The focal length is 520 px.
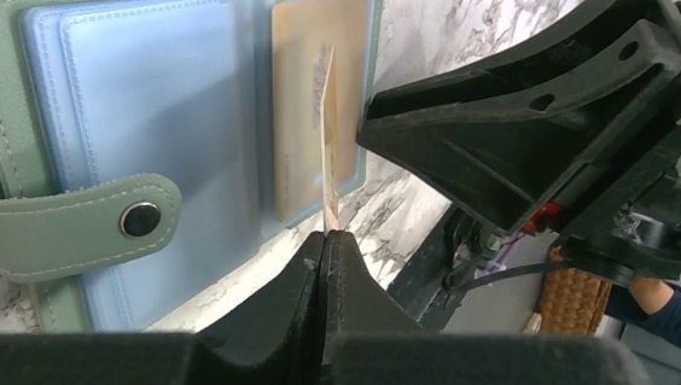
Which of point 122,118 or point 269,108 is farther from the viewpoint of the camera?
point 269,108

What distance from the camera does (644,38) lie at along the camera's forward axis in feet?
0.550

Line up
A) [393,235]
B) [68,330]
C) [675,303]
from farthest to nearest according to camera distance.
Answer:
[675,303] → [393,235] → [68,330]

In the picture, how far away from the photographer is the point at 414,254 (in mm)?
364

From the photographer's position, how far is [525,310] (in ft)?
2.614

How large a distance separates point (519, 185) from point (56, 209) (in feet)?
0.560

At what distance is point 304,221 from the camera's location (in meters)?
0.235

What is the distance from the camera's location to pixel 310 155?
0.214 metres

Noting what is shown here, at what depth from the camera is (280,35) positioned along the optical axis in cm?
18.0

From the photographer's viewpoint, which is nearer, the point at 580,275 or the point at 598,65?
the point at 598,65

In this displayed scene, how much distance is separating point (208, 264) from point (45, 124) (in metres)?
0.077

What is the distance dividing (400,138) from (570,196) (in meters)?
0.074

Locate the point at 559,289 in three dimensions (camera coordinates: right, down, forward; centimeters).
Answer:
(34.6, 15.2, 81.9)

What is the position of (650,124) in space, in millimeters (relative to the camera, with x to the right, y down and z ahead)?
(109, -24, 179)

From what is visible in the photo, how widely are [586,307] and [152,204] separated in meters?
0.819

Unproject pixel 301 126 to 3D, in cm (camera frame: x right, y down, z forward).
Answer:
(-1.5, -2.6, 20.3)

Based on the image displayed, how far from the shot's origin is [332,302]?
0.092 meters

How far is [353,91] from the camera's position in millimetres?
225

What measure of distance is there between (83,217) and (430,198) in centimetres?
26.1

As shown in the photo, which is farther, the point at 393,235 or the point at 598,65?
the point at 393,235

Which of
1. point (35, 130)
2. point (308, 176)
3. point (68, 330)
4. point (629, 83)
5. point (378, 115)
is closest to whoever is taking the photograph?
point (35, 130)

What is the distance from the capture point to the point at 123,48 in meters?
0.133

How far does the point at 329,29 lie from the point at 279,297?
0.438 feet
